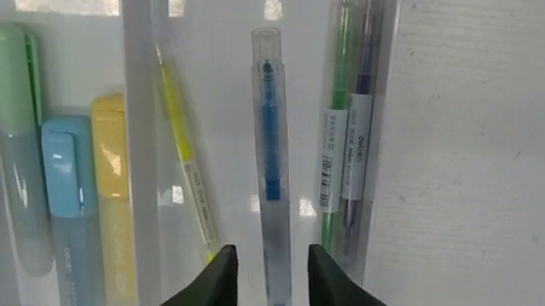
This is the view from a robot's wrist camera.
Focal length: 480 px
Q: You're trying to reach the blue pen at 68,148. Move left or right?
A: left
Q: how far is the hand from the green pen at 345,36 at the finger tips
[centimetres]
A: 9.7
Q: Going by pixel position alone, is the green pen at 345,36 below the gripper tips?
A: no
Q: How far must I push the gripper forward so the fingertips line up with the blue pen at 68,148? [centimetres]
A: 6.4
